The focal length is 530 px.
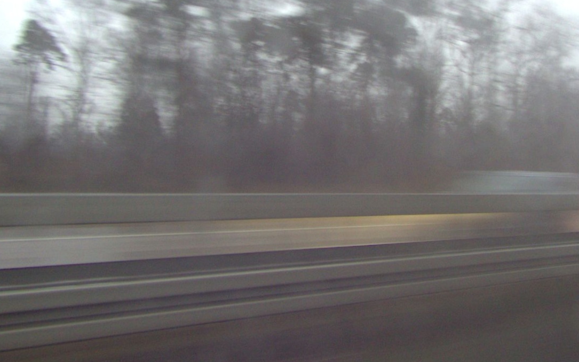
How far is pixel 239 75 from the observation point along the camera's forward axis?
5288cm

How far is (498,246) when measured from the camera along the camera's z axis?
531 cm

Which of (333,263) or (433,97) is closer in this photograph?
(333,263)

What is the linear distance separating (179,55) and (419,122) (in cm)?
4399

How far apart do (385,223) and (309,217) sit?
0.95 metres

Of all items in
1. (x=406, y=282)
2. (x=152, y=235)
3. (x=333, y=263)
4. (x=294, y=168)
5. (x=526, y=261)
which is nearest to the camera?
(x=152, y=235)

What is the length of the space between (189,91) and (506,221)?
1173 inches

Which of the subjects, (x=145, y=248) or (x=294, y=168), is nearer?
(x=145, y=248)

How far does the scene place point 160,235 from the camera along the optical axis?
354 cm

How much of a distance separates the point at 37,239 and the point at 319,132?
43.2m

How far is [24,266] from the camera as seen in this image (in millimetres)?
3635

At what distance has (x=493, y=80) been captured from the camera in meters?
46.6

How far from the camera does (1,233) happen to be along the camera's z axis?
305 centimetres

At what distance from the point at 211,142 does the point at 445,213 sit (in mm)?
27010

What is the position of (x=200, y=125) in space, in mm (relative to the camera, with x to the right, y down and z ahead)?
(-5757, -3480, 33981)

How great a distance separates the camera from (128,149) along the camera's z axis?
29017mm

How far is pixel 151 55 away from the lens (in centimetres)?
3217

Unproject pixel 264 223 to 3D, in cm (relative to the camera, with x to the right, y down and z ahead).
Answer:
(-19, 32, 408)

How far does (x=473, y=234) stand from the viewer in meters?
5.92

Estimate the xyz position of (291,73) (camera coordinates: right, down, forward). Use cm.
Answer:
(13, -716, 3653)

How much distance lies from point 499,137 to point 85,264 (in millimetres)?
47229

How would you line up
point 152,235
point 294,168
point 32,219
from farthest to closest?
point 294,168 > point 152,235 > point 32,219

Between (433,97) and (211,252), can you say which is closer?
(211,252)
